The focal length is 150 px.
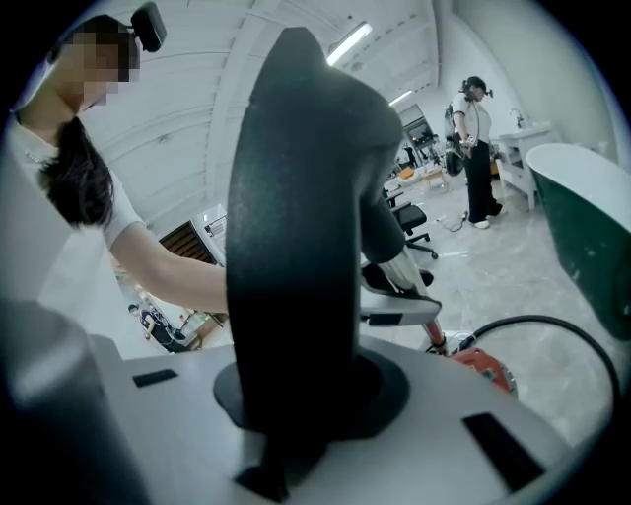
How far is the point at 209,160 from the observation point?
211.8cm

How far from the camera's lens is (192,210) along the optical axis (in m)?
3.071

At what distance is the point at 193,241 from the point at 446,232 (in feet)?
19.346

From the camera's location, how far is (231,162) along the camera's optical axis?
2.642 meters

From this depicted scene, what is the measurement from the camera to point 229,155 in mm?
2404

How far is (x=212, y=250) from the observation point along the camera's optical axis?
3.854 meters

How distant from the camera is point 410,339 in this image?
30.06 inches

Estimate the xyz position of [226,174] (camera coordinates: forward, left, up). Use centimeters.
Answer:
(288.8, 207.7, 185.8)

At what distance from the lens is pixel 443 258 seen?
1121mm

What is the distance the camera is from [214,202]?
3.566 metres

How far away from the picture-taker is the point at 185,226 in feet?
11.662

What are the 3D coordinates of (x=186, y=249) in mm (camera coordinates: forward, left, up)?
(3704, 3950, 163)

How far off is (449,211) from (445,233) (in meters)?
0.636

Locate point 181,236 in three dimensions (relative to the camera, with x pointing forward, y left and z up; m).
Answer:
(3.490, 3.955, 0.535)

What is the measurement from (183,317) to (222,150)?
459.9 cm

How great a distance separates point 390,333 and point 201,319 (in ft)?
16.640
